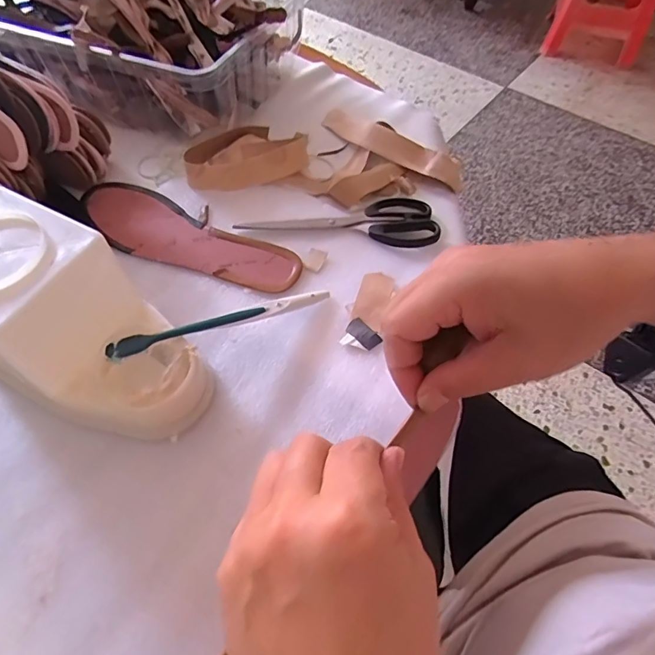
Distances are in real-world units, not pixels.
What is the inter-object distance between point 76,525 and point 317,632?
22.5 centimetres

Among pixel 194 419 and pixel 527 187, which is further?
pixel 527 187

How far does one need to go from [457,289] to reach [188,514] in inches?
9.17

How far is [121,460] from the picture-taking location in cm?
33.4

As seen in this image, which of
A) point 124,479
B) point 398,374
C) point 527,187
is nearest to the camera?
point 398,374

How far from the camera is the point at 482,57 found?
1886 millimetres

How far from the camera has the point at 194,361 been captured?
13.25 inches

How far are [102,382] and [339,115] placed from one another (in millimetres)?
424

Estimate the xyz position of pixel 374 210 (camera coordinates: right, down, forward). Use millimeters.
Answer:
(48, -120, 476)

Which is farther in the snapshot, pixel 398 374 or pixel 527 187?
pixel 527 187

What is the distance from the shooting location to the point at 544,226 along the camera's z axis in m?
1.449

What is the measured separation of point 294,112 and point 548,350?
49.0cm

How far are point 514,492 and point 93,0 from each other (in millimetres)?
705

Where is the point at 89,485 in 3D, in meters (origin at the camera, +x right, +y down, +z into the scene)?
(-0.169, 0.112, 0.326)

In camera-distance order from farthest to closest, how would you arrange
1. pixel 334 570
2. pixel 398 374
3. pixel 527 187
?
pixel 527 187 → pixel 398 374 → pixel 334 570

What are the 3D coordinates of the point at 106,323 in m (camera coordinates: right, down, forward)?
(-0.155, -0.003, 0.323)

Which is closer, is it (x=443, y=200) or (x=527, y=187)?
(x=443, y=200)

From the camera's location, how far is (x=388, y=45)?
75.40 inches

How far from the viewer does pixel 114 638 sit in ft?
0.923

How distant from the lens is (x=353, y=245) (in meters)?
0.455

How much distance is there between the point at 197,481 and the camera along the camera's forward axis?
0.326 m

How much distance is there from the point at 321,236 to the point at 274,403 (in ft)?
0.593

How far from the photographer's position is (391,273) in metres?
0.436
